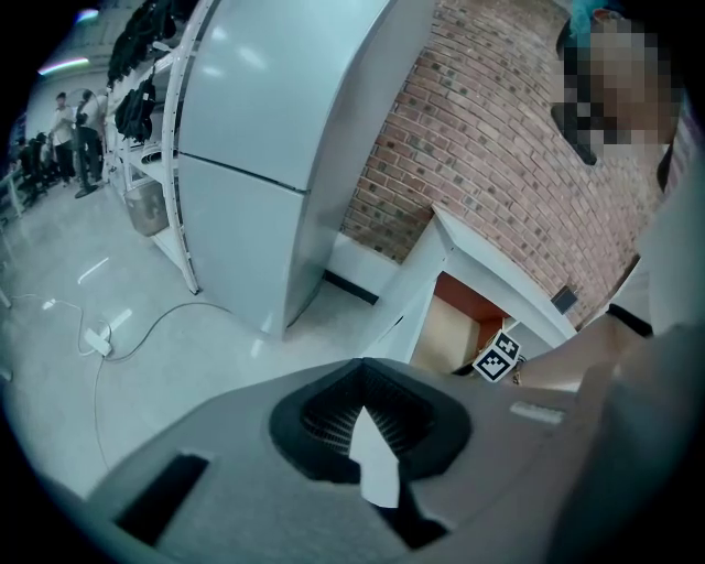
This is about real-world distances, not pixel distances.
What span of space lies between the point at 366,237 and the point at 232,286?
730 mm

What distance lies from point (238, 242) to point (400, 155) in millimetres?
788

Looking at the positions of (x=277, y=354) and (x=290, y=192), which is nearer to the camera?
(x=290, y=192)

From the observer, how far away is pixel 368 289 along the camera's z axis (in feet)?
3.672

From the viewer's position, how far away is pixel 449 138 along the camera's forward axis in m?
0.574

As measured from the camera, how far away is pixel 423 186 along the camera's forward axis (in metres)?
0.735

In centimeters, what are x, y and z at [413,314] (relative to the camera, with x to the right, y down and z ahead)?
(14.6, 9.3, 41.9)

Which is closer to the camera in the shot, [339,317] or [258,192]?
[258,192]

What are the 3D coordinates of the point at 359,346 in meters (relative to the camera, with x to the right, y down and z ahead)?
(0.010, 0.360, 0.854)

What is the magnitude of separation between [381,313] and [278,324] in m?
0.464

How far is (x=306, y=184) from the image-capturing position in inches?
11.76

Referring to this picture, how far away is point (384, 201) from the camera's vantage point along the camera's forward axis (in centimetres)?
82.7

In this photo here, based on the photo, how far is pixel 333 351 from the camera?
813 mm

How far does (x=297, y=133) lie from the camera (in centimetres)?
23.8

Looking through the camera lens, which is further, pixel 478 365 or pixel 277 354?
pixel 277 354

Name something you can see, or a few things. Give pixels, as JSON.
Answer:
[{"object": "red brick wall", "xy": [496, 144]}, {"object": "tall white cabinet", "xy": [277, 100]}, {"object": "power strip", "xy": [97, 343]}]

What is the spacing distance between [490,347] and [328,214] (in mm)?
610

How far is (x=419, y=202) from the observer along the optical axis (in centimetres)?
78.2
